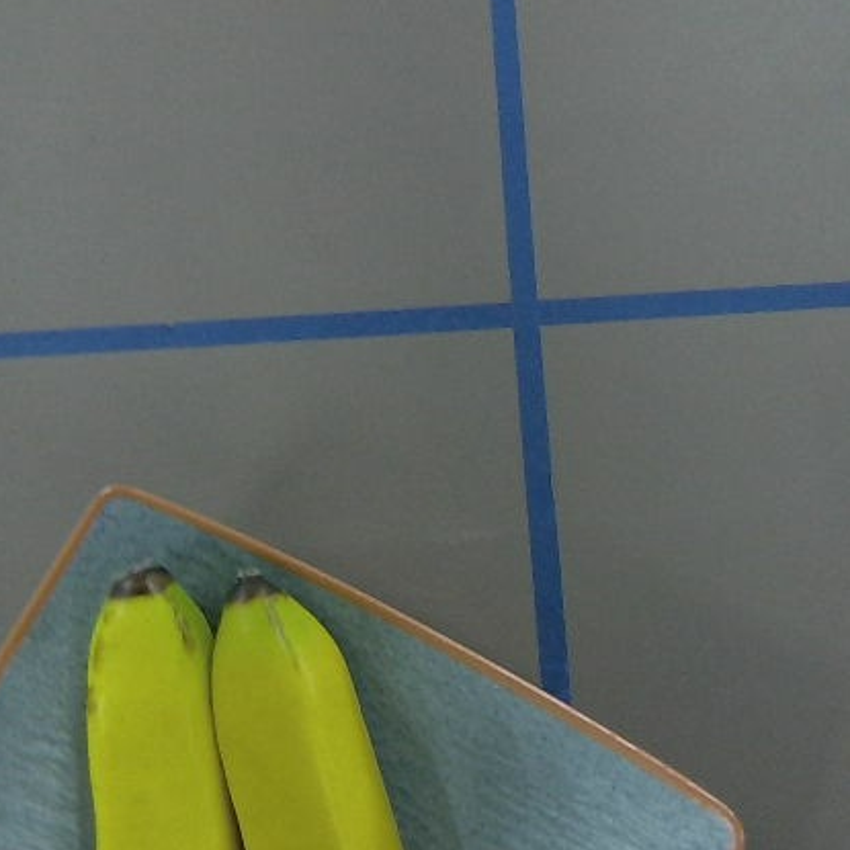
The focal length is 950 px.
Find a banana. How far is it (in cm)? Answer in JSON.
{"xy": [314, 816], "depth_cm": 25.1}
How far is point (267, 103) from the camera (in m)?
0.38
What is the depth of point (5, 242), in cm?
36.8
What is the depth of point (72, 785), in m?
0.28
